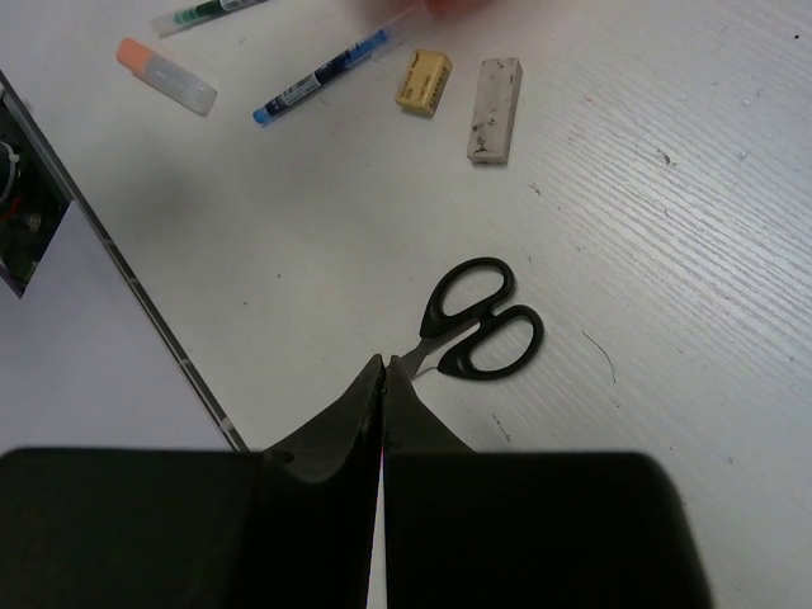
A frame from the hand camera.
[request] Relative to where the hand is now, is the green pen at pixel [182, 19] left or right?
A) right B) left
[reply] B
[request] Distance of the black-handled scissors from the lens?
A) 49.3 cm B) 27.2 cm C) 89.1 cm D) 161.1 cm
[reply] B
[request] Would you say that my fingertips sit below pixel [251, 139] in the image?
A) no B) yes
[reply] B
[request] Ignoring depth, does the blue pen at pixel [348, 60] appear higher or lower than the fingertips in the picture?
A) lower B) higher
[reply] B
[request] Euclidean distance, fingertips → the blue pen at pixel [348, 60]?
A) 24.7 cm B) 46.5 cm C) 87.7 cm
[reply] A
